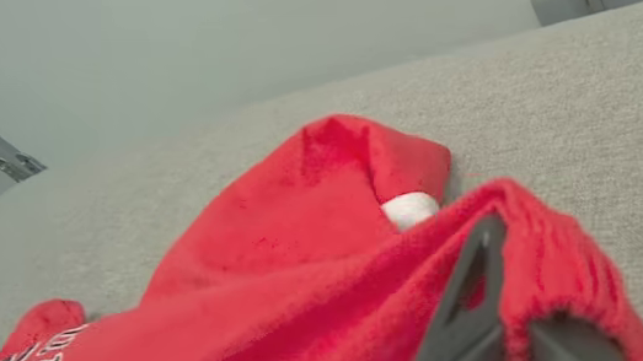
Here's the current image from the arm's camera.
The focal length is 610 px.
Prompt: Depth of the point at 632,62 from the viewer?
(A) 22.0 centimeters (B) 15.1 centimeters (C) 32.1 centimeters (D) 46.7 centimeters
Response: A

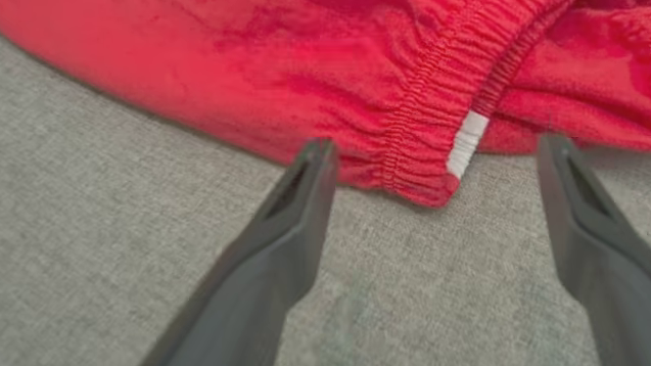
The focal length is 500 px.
Prompt: Depth of the point at 481,154 from the viewer?
(A) 9.2 centimeters (B) 16.0 centimeters
Response: B

